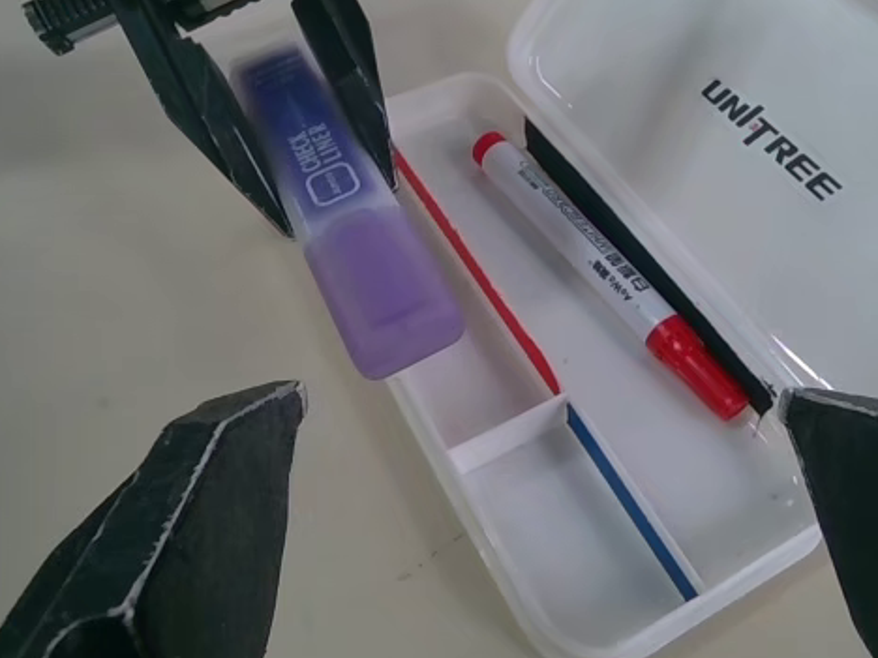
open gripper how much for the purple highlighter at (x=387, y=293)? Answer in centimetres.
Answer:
2.3 centimetres.
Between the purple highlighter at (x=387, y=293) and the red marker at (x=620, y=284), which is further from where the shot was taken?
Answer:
The red marker.
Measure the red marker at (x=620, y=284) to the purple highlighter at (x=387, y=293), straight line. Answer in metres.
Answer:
0.088 metres.
